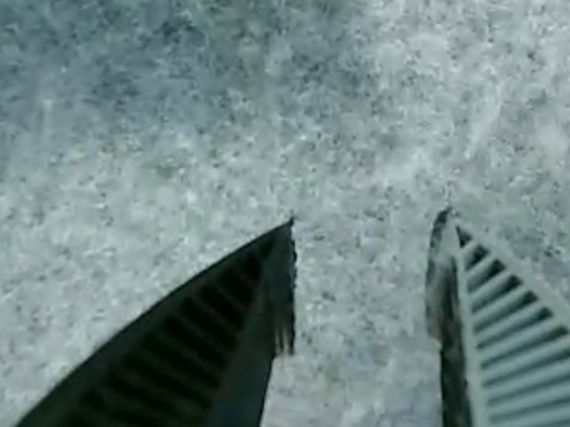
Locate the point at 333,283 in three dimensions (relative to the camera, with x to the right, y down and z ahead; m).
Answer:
(0.011, 0.016, 0.185)

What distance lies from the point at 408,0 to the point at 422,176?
0.045 m

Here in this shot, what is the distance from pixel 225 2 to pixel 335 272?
0.237 feet

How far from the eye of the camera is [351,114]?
0.634ft

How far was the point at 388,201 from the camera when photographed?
188mm

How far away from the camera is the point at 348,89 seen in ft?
0.637

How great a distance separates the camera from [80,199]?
0.644 feet

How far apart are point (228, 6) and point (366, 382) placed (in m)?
0.096

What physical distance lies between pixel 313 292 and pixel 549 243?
0.055 m

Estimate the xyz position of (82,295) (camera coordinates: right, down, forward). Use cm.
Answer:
(-4.6, 1.8, 19.2)

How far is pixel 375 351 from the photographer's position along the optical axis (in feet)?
0.592

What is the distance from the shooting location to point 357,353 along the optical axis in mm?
181

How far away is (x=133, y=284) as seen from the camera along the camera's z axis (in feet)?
0.629

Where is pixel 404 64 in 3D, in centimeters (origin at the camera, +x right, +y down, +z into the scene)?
(2.9, -3.6, 19.4)

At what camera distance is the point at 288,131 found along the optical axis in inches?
7.67

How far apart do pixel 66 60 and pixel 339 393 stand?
0.103m

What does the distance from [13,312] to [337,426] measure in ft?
0.254

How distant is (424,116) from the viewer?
191mm
